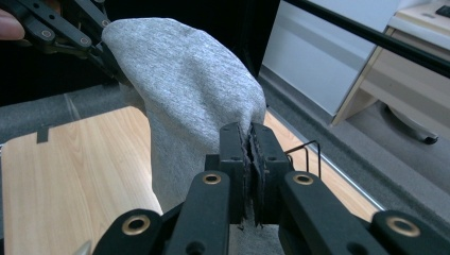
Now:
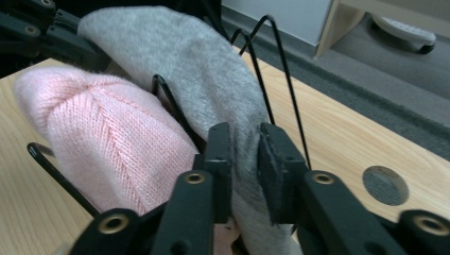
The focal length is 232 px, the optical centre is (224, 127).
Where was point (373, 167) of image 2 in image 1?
hidden
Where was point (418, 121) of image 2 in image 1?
[413, 204]
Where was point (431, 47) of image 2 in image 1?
[434, 140]
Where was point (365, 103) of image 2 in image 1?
[368, 176]
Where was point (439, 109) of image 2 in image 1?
[434, 198]
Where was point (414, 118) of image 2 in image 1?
[410, 200]
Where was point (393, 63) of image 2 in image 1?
[398, 145]
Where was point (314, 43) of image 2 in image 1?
[332, 113]
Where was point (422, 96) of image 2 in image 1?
[420, 181]
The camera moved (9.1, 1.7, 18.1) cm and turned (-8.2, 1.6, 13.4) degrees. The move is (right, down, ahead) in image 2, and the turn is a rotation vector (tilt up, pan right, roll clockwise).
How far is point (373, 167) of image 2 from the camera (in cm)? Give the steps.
Same point in image 1: hidden, so can't triangulate
Depth ~ 28.3 cm
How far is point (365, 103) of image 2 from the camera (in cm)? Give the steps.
Same point in image 1: (368, 176)
Lens distortion: small
Corrected for the turn = (368, 176) rotated by (8.2, -1.6, -13.4) degrees = (361, 109)
Disparity in y = 109 - 103 = 6 px, too small to triangulate
Depth ~ 113.0 cm
